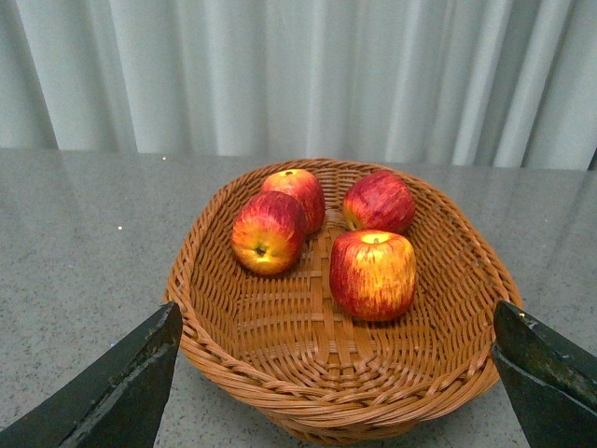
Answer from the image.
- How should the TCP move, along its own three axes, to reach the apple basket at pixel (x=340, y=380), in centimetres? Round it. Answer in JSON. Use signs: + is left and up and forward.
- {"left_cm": -2, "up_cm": -14, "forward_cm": 9}
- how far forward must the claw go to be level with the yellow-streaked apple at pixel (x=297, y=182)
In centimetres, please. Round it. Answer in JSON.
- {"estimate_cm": 27}
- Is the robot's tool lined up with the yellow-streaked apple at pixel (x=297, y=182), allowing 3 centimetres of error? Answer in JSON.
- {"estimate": false}
